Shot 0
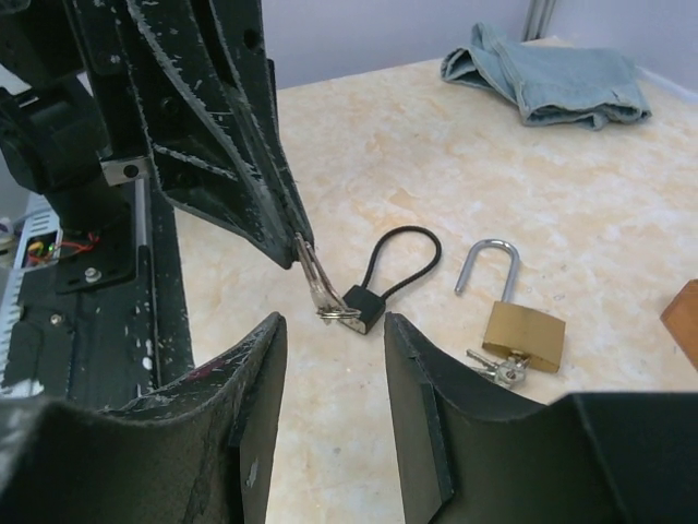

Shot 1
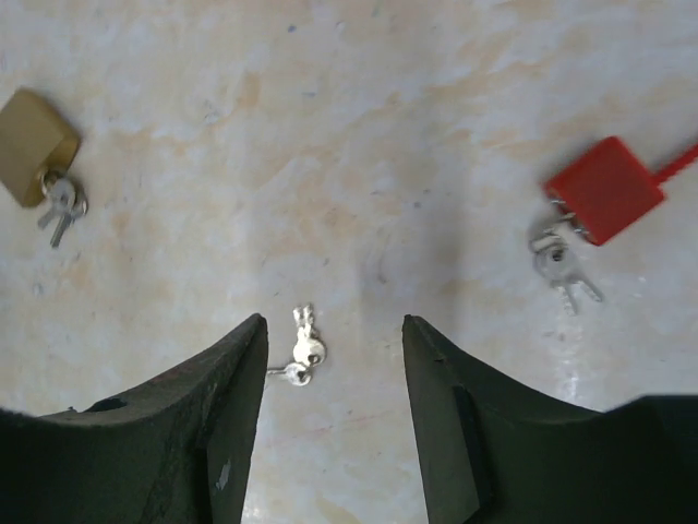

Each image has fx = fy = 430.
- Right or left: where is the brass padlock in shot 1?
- Left
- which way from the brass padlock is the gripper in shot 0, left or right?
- Left
